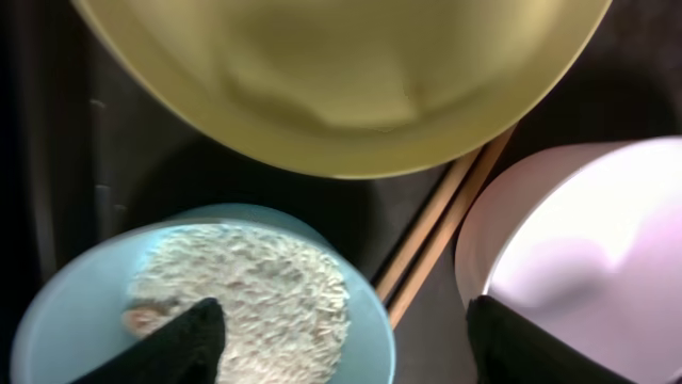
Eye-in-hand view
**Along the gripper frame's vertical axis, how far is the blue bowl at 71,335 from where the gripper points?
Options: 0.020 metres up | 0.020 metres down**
0.020 metres down

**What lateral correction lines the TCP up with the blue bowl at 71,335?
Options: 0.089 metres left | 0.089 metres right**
0.089 metres left

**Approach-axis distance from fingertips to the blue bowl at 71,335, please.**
0.010 metres.

